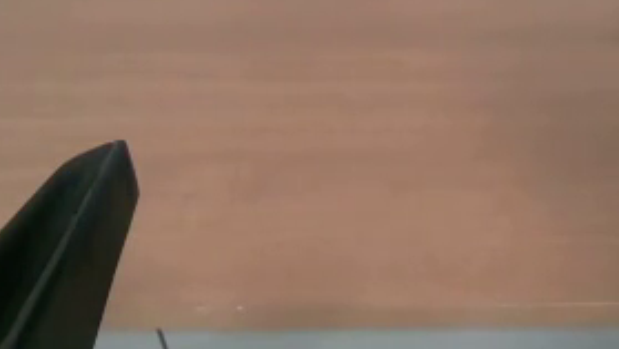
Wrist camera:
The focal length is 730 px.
real distance the spot at (x=529, y=116) to the spot at (x=307, y=192) (inches): 6.3
the spot at (x=194, y=147) or the spot at (x=147, y=347) nearer camera: spot at (x=147, y=347)
distance from camera to the spot at (x=307, y=167) (inches): 17.5
camera proximity the spot at (x=307, y=192) vs the spot at (x=535, y=25): spot at (x=307, y=192)
camera depth of the spot at (x=274, y=216) (inches): 16.3
camera-to-spot at (x=529, y=116) distance (inches): 18.5
